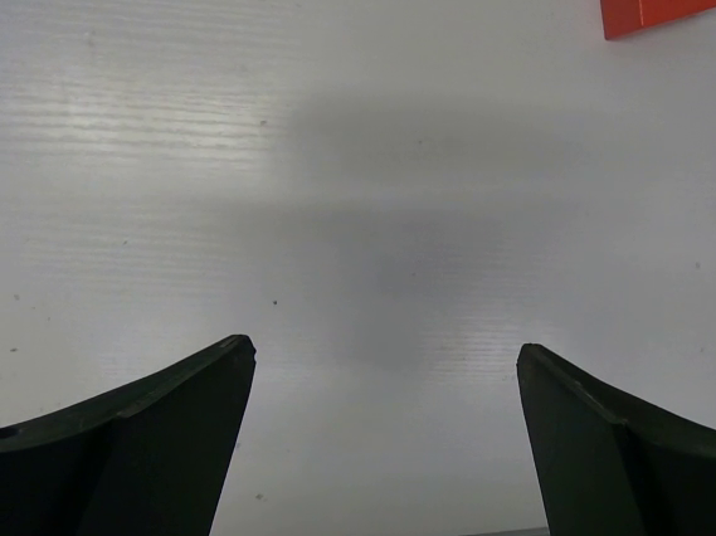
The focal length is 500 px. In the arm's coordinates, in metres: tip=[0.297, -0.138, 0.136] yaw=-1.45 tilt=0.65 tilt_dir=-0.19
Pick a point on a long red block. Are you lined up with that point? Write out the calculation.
Long red block: pixel (631, 11)
Spot straight below the gripper: (341, 268)
Offset right in the image ~ 0.141 m
Offset up in the image ~ 0.127 m
Image right, in the arm's axes = (cos(yaw), sin(yaw)) = (cos(-1.45), sin(-1.45)) = (0.121, -0.993)
Image up, in the arm's axes = (-sin(yaw), cos(yaw)) = (0.993, 0.121)
Move = offset right * image right + offset up * image up = 0.141 * (0.121, -0.993) + 0.127 * (0.993, 0.121) = (0.143, -0.125) m
New position = tip + move = (0.297, -0.138) + (0.143, -0.125) = (0.440, -0.263) m
Length of the move = sqrt(0.143**2 + (-0.125)**2) = 0.190 m
Lined up (within 0.02 m)? 0.190 >= 0.02, so no
